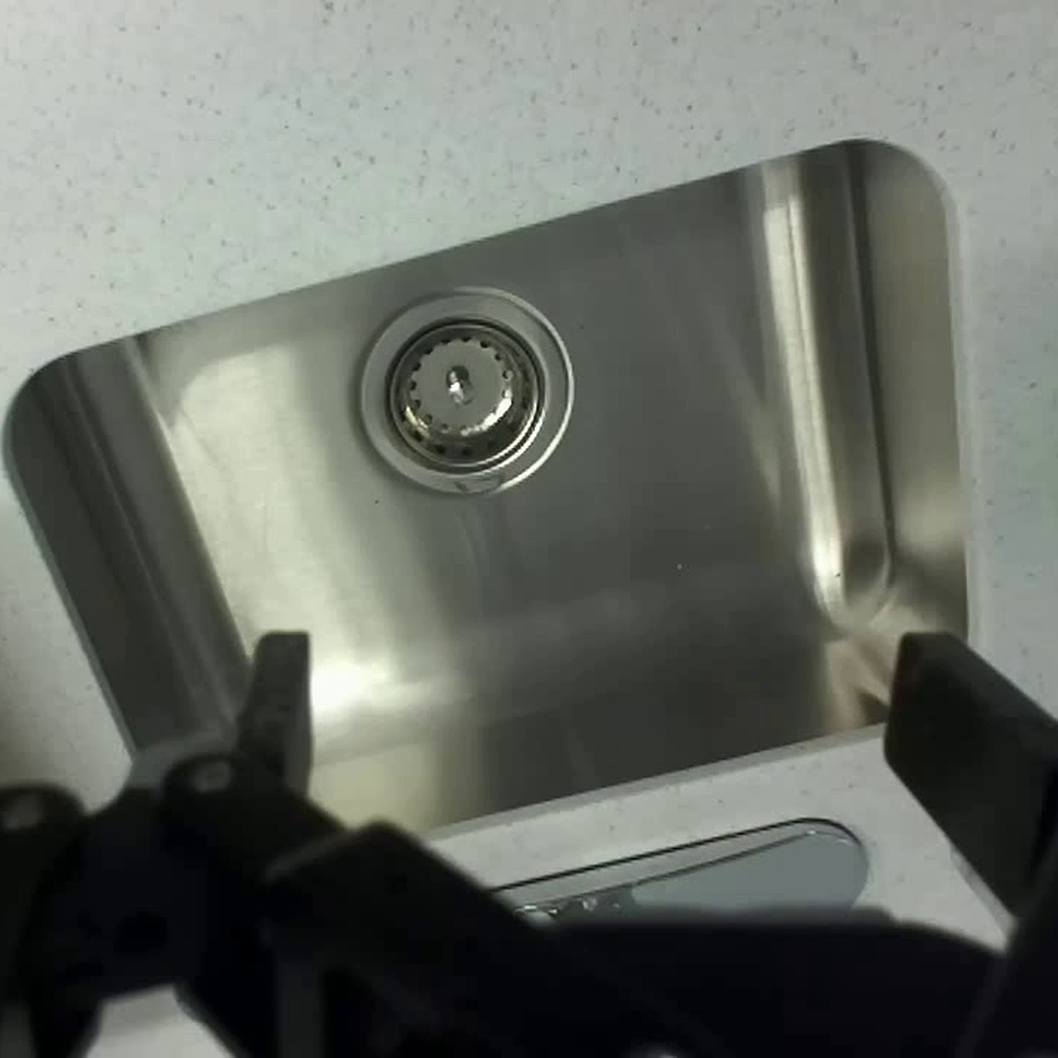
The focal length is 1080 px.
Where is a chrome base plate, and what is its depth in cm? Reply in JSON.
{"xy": [758, 870], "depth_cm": 51.2}
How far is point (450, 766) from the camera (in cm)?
59.4
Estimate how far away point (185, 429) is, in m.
0.584
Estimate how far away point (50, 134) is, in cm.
38.7
